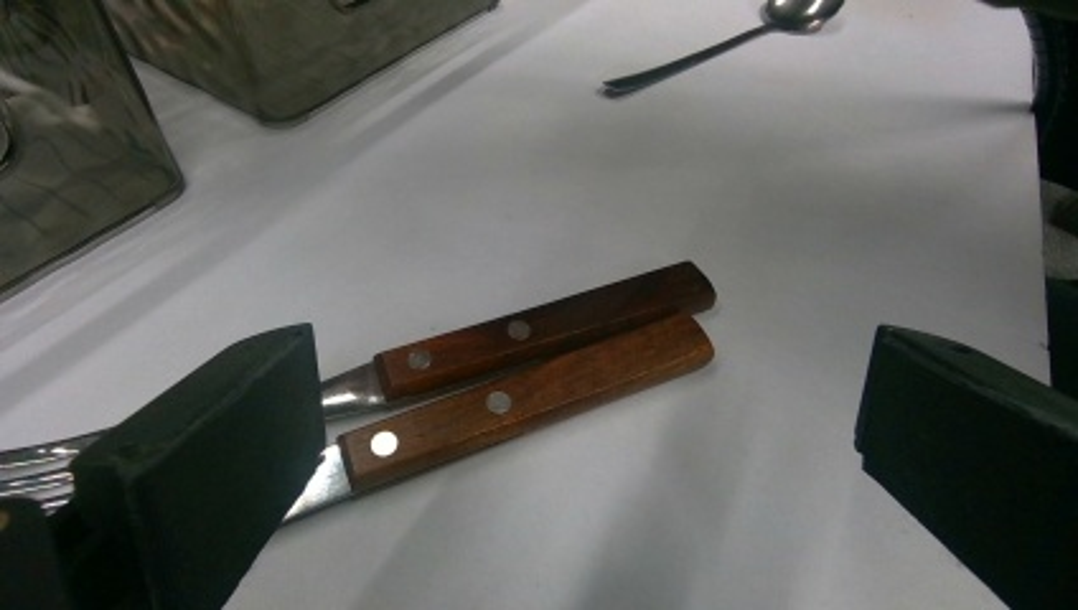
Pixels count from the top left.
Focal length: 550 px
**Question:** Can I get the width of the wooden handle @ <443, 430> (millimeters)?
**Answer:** 14 millimeters.

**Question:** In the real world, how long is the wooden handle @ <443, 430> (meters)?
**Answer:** 0.098 meters.

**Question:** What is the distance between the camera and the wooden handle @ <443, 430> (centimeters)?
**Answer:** 12.8 centimeters.

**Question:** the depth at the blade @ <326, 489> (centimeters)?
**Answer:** 12.1 centimeters.

